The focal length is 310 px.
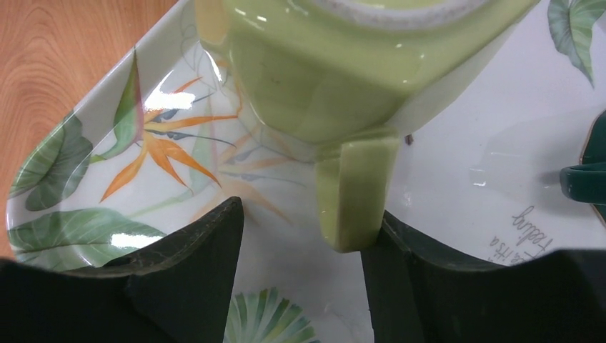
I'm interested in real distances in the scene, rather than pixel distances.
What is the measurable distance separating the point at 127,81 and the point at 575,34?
24.1 centimetres

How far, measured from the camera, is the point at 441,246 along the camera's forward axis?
0.087 meters

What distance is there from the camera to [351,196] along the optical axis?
3.63 inches

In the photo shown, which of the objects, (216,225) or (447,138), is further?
(447,138)

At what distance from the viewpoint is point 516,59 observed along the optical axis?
16.9 centimetres

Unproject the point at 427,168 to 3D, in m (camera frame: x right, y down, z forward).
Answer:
(0.069, -0.001, 0.164)

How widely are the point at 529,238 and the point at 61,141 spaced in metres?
0.244

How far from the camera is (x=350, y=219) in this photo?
98 millimetres

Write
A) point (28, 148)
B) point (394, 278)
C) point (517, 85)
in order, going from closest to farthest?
point (394, 278), point (28, 148), point (517, 85)

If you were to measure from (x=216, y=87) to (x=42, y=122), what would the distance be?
0.087 meters

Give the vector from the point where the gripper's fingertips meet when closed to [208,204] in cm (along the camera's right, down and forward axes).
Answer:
(-4.0, 0.0, 0.5)

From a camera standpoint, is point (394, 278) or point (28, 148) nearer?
point (394, 278)

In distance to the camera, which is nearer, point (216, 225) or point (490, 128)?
point (216, 225)

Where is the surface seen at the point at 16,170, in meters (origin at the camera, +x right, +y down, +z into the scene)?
(-0.139, 0.000, 0.149)

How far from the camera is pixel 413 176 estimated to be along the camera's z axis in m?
0.163

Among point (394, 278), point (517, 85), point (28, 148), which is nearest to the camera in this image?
point (394, 278)

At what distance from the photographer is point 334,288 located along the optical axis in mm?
161

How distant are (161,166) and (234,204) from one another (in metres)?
0.046

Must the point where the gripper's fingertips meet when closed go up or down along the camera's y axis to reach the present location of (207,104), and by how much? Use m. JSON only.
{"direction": "up", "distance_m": 0.050}

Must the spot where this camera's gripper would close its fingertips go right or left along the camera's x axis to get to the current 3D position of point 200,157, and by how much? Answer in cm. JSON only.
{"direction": "left", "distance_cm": 4.4}

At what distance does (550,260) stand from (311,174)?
0.124 m

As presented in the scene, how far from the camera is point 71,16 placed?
0.490ft

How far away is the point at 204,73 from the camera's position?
153 mm

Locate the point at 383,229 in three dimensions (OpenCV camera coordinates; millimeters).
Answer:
(28, 20, 103)

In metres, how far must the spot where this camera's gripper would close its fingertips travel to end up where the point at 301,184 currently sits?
0.015

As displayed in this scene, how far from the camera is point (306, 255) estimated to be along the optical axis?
15.9 centimetres

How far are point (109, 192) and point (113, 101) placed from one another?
45 mm
